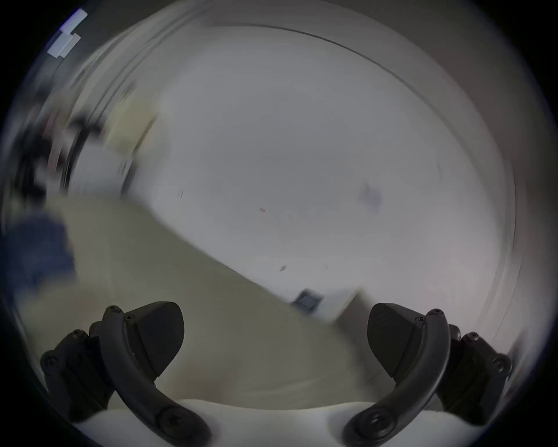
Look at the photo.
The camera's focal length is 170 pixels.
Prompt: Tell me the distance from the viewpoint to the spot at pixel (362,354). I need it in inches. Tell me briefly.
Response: That's 24.6 inches.

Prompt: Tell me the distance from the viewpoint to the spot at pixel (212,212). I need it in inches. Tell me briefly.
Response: That's 44.9 inches.

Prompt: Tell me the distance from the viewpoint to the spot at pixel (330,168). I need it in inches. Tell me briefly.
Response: That's 45.3 inches.

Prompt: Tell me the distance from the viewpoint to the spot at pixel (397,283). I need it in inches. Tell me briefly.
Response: That's 46.5 inches.

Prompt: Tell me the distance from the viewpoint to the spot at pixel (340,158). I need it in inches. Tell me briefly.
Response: That's 45.3 inches.

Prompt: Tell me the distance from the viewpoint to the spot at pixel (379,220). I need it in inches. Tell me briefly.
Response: That's 46.1 inches.

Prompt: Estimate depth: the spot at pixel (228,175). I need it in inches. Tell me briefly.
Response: 44.9 inches, roughly.

